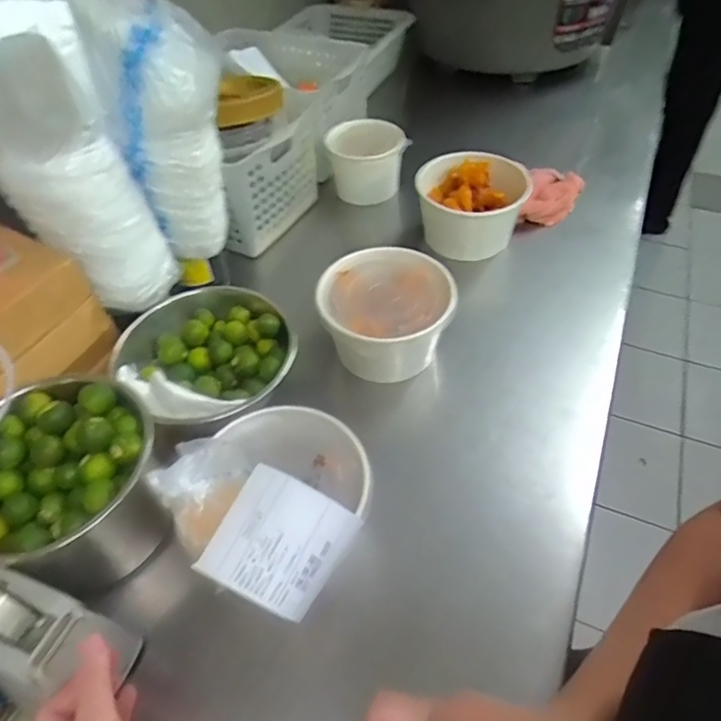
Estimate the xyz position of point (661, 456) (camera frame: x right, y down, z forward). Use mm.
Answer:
(833, 266, 1462)

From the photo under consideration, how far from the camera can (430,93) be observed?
1160 millimetres

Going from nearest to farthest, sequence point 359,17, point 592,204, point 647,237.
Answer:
1. point 592,204
2. point 359,17
3. point 647,237

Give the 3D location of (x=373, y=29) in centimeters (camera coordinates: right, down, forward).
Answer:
(2.7, -66.3, 105.8)

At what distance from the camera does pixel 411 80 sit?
115.2cm

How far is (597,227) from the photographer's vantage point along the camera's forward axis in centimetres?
71.9

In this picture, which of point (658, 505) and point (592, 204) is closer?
point (592, 204)

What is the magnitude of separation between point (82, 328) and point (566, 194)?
0.606 metres

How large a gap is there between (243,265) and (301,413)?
0.333 m

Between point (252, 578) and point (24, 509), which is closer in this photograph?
point (252, 578)

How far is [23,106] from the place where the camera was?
40.0 centimetres

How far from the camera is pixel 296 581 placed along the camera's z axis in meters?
0.344

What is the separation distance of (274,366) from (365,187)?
14.14 inches

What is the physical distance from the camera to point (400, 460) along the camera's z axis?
1.868ft

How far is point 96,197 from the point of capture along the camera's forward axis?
446mm

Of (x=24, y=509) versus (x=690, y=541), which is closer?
(x=690, y=541)

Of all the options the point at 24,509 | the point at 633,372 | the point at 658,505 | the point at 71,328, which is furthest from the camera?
the point at 633,372

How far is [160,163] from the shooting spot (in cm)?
48.9

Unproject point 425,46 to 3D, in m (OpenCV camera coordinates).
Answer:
(0.131, -0.634, 1.067)

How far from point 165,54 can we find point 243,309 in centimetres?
23.5

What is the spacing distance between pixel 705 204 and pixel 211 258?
2.375m

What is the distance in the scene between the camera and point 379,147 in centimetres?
74.2

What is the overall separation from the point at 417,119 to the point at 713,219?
5.444 feet
